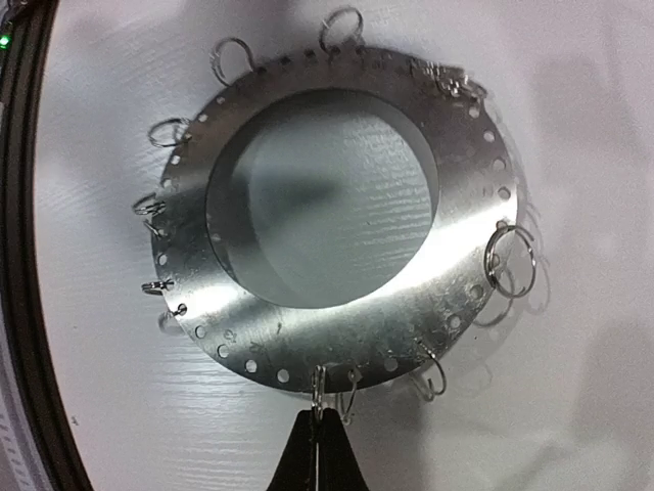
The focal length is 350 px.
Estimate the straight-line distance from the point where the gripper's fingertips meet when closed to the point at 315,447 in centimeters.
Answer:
1.8

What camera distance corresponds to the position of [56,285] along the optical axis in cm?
17.0

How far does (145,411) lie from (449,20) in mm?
240

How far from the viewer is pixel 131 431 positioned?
156 mm

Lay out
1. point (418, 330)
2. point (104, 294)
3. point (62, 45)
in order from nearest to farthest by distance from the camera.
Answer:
point (418, 330) < point (104, 294) < point (62, 45)

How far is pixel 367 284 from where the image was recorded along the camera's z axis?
0.433 feet

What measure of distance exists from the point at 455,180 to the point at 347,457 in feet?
0.311

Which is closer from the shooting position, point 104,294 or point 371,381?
point 371,381

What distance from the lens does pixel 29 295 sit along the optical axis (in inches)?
6.95

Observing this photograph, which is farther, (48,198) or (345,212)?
(48,198)

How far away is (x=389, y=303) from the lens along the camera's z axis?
0.117m

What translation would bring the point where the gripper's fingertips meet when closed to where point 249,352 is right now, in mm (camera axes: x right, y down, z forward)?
(-26, -12, 33)

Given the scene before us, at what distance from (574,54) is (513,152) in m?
0.065

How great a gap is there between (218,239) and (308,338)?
0.053 metres

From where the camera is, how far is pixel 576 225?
114mm

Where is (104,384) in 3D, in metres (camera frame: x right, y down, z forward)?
(-0.118, 0.077, 0.160)

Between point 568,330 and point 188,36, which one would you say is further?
point 188,36

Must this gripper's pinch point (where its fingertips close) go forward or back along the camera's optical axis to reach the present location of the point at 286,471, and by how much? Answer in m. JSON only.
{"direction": "back", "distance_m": 0.031}

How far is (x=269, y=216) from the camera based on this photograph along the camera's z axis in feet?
0.458

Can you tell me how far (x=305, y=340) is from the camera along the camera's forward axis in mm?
122

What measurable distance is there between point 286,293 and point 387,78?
0.094 metres

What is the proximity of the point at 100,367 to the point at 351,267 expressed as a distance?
148 millimetres

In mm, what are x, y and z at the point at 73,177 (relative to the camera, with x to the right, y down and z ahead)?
(-143, -40, 168)

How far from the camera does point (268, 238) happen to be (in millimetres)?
140

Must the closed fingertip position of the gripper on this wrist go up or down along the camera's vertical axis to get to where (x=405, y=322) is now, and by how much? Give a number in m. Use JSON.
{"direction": "up", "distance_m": 0.026}

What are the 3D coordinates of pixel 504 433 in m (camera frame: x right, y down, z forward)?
(0.078, 0.078, 0.118)

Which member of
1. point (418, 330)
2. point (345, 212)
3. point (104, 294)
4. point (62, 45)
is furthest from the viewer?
point (62, 45)
